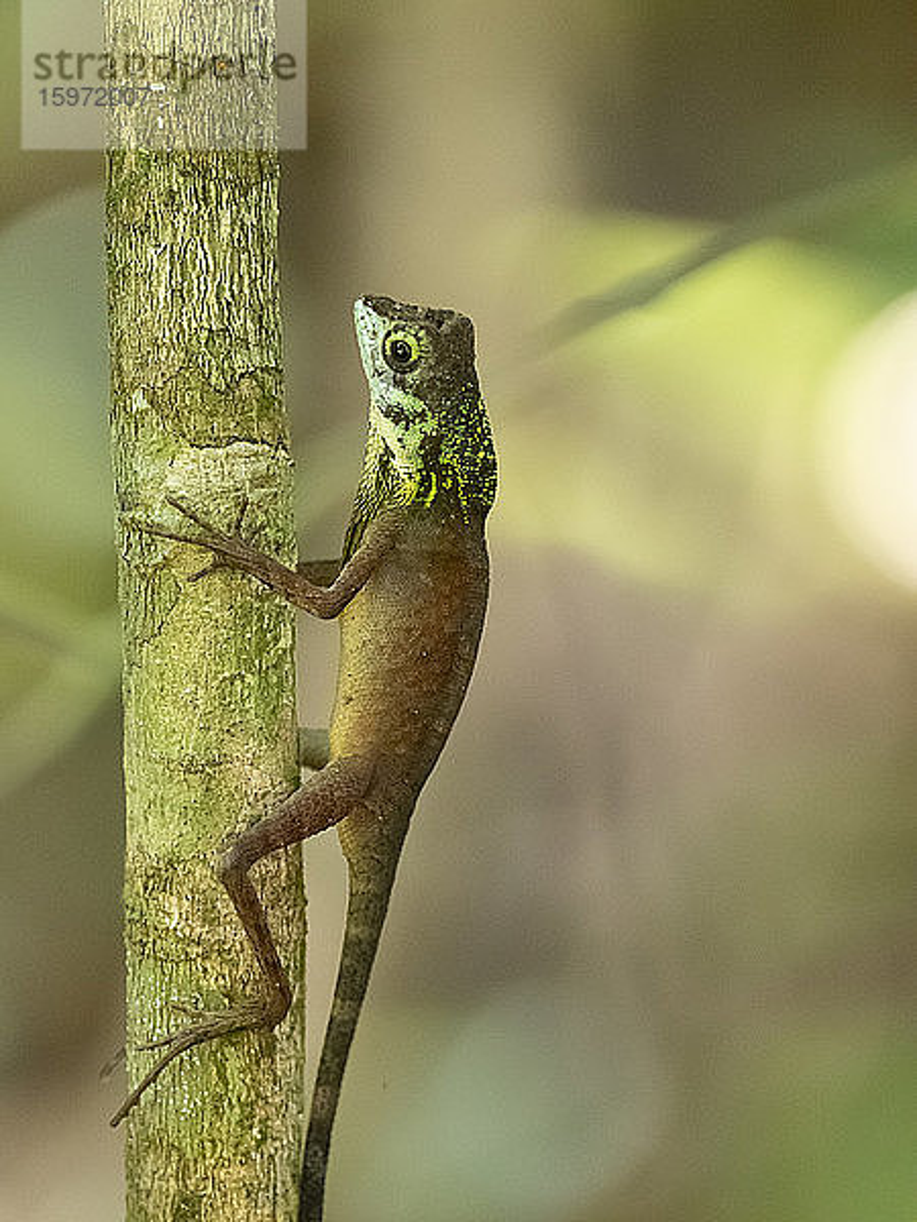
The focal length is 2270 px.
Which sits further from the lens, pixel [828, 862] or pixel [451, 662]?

Pixel [828, 862]

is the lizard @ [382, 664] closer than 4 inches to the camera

No

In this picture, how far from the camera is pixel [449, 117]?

9.4 inches

